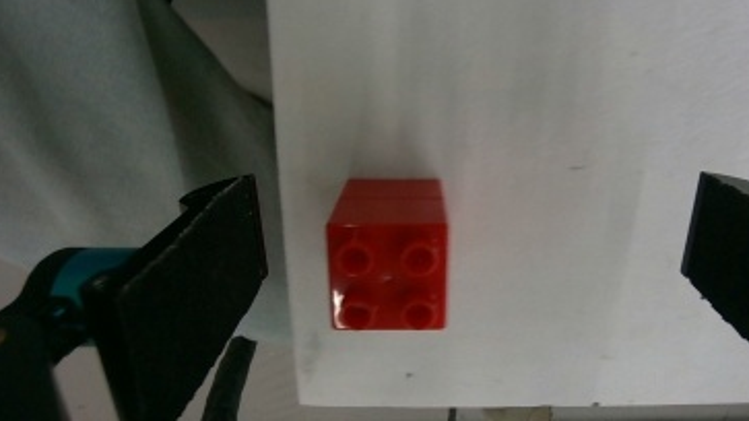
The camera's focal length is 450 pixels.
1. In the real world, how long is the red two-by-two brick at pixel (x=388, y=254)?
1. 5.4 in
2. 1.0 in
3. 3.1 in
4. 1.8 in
4
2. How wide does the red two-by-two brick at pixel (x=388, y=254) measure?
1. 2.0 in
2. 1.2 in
2
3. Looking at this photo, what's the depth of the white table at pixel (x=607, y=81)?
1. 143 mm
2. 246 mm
1
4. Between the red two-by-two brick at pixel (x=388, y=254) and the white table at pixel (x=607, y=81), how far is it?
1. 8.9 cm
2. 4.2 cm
1
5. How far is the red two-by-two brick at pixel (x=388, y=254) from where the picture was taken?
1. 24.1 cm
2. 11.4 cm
2
